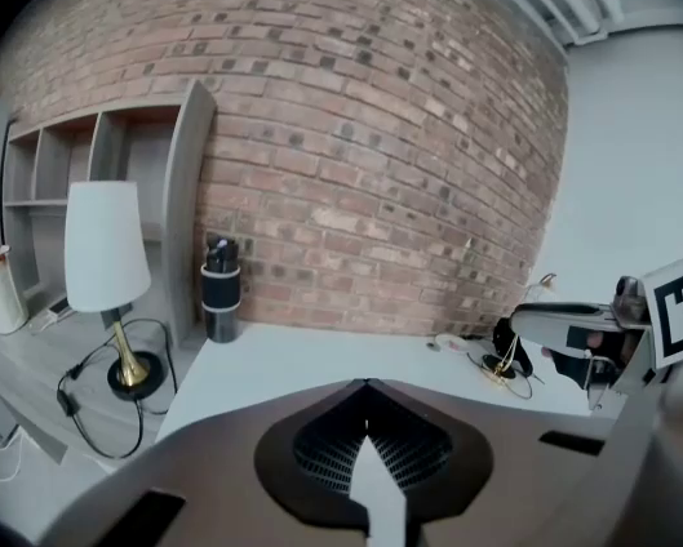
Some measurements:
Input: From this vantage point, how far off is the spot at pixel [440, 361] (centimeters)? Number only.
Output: 57
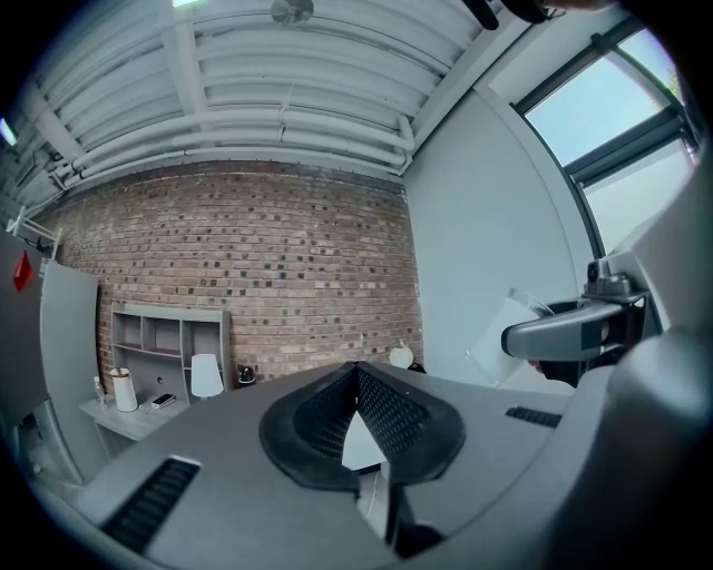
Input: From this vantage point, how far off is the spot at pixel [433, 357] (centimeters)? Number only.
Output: 116
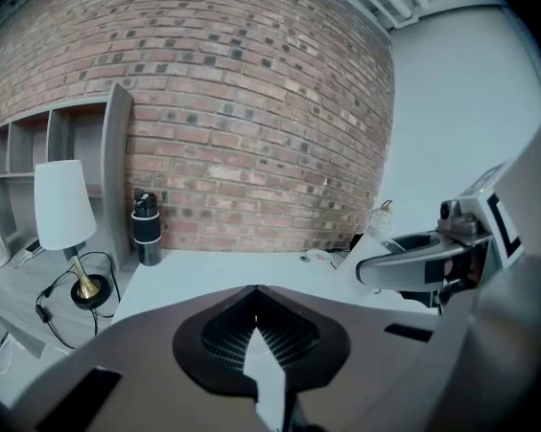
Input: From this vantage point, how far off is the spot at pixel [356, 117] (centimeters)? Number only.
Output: 63
